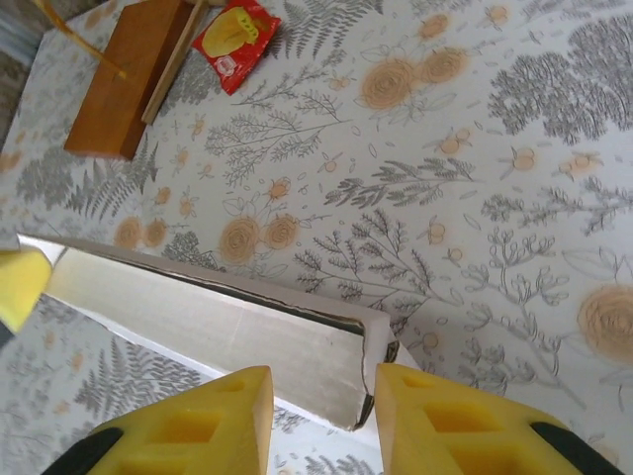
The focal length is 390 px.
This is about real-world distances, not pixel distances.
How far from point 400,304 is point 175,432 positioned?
193 mm

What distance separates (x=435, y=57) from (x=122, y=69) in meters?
0.373

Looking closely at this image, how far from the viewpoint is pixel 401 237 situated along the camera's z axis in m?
0.260

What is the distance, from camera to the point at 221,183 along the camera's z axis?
0.353 metres

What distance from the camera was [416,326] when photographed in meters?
0.238

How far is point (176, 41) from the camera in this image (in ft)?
1.472

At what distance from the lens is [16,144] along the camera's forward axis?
58.1cm

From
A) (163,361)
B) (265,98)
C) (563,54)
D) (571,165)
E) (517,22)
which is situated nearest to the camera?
(571,165)

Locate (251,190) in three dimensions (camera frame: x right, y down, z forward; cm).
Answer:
(-5.8, -4.0, 33.3)

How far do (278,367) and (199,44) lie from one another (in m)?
0.393

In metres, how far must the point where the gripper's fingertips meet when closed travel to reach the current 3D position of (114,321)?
0.122

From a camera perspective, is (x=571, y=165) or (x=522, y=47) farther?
(x=522, y=47)

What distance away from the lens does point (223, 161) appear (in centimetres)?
36.0

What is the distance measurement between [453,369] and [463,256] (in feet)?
0.220

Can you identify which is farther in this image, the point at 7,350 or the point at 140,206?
the point at 7,350

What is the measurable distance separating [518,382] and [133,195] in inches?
15.25

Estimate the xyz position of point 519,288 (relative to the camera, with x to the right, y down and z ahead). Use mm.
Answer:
(114, 29, 218)

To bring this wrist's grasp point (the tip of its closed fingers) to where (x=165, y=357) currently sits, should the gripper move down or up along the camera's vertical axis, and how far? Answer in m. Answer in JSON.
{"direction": "down", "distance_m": 0.066}

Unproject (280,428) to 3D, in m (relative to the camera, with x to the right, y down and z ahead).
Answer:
(-0.026, 0.129, 0.259)

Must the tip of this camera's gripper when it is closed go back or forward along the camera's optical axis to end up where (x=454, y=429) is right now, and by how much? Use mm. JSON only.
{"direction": "back", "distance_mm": 19}

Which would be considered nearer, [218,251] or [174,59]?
[218,251]

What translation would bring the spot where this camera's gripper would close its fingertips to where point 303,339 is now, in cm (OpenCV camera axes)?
(-0.6, -0.2, 3.2)

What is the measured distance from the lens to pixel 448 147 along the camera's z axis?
0.263 metres

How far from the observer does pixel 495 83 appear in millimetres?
261

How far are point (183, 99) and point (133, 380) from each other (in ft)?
0.942

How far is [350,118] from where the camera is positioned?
1.009ft

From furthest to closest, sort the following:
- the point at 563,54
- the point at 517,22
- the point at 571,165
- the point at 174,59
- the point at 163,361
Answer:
the point at 174,59 → the point at 163,361 → the point at 517,22 → the point at 563,54 → the point at 571,165
